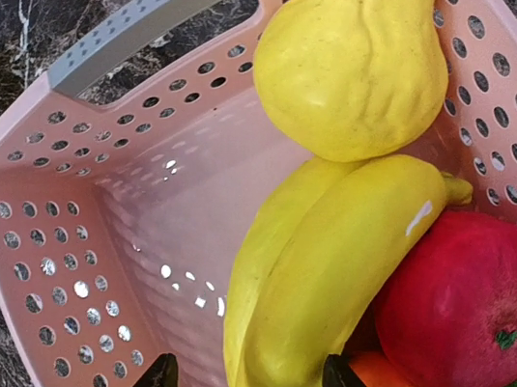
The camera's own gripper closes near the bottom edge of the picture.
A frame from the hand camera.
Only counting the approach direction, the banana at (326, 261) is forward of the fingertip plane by 0.012 m.
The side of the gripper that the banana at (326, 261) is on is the right.
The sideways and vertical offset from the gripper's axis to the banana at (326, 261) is 0.021 m right and 0.034 m up.
